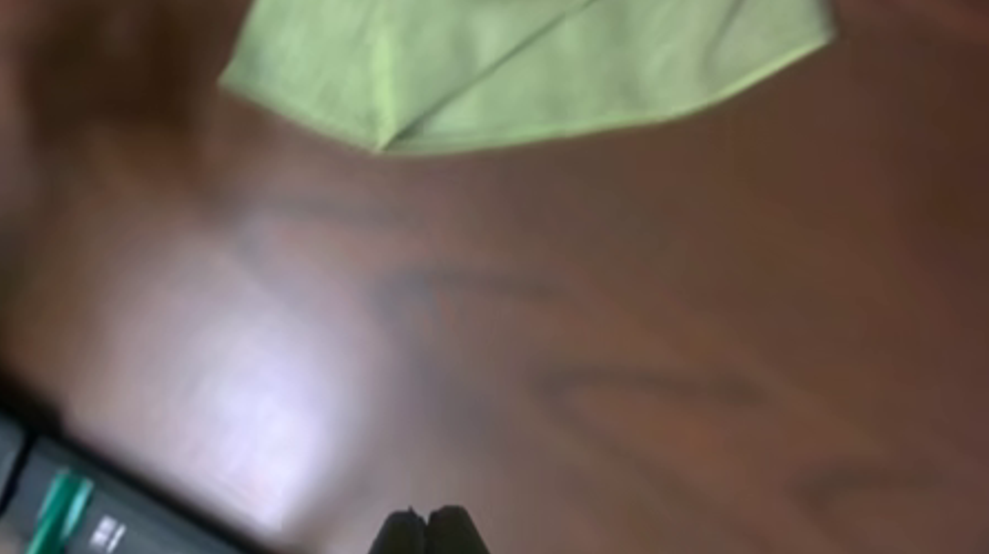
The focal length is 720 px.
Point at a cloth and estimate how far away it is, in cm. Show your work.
Position in the image: (464, 25)
Opposite edges: (245, 27), (830, 27)
Span in the image = 830 - 245 = 585 px
Actual span ≈ 29.2 cm
Distance from the camera = focal length · actual span / span in the image = 720 · 29.2 / 585 = 35.9 cm
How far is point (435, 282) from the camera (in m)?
0.380
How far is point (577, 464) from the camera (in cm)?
37.4
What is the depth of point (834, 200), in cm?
34.1
